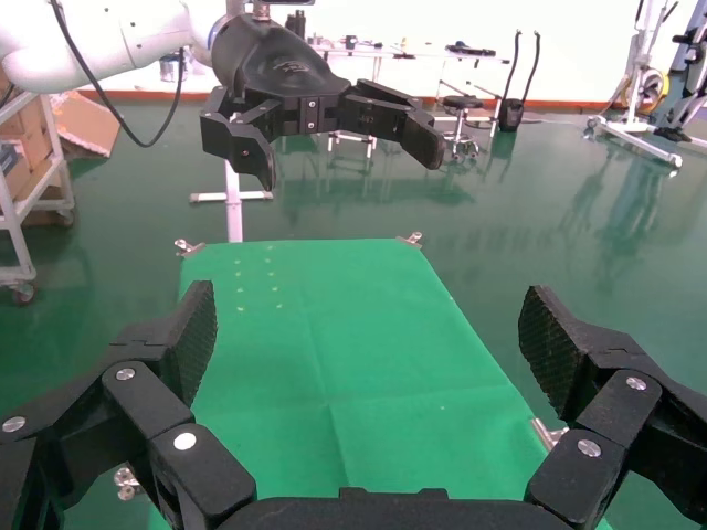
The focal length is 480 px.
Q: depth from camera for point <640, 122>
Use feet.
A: Close to 15.0 feet.
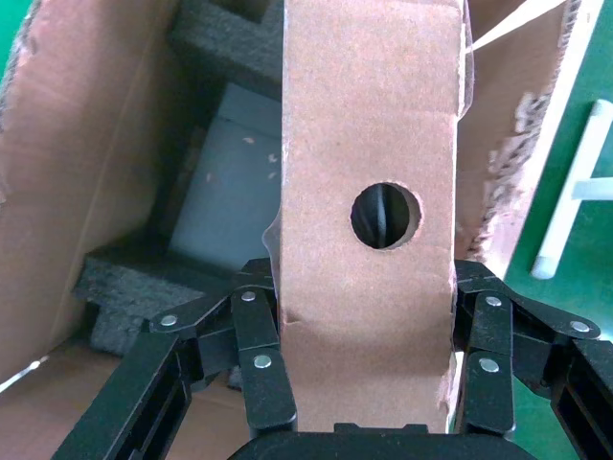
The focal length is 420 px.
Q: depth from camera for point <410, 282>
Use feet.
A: Close to 0.4 feet.
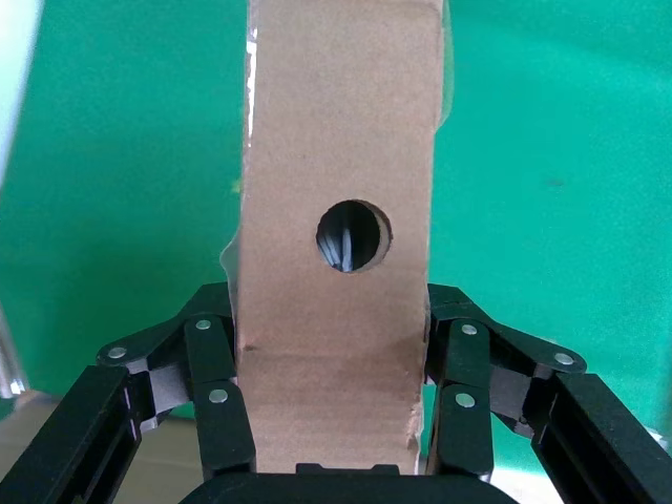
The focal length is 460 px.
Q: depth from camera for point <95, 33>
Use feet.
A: Close to 1.2 feet.
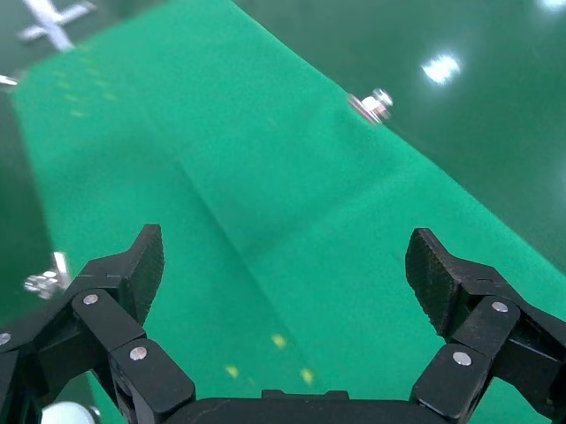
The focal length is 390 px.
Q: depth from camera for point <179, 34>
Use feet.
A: Close to 3.1 feet.
